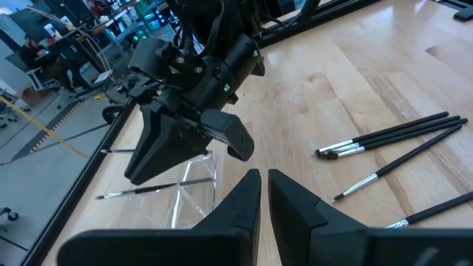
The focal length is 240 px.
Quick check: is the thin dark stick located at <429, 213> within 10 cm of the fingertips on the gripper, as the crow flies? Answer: nope
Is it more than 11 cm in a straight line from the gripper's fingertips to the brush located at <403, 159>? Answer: yep
